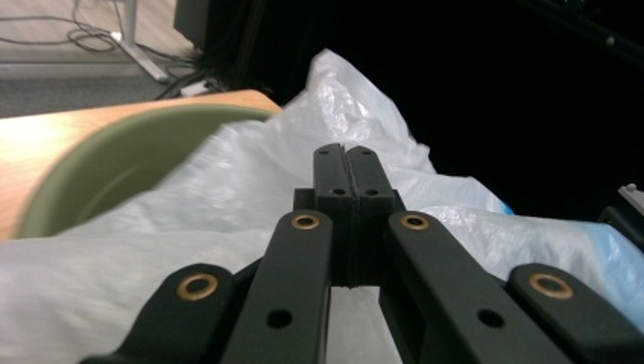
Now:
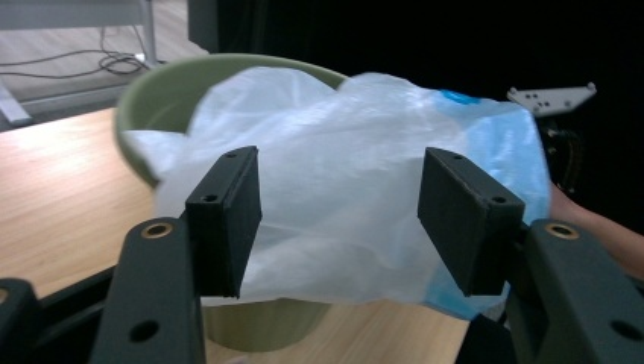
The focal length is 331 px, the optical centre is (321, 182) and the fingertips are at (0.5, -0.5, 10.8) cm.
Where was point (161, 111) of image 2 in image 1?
[121, 176]
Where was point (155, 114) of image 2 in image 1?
[110, 182]
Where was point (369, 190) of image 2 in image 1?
out of view
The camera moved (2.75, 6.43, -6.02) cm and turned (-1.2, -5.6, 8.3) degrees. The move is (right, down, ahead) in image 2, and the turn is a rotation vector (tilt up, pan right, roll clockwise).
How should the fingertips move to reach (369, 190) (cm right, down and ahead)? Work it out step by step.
Match in image 1: out of view, so can't triangulate
Estimated depth: about 14.5 cm
Right of the camera = (x - centre x) * depth / focal length = (369 - 321) * 14.5 / 331 = 2.1 cm
Down from the camera = (y - centre y) * depth / focal length = (190 - 182) * 14.5 / 331 = 0.4 cm
From the fingertips = (right, down, depth) - fingertips = (2.1, 0.4, 14.5) - (0.5, -0.5, 10.8) = (1.6, 0.9, 3.7) cm
Between the fingers? no
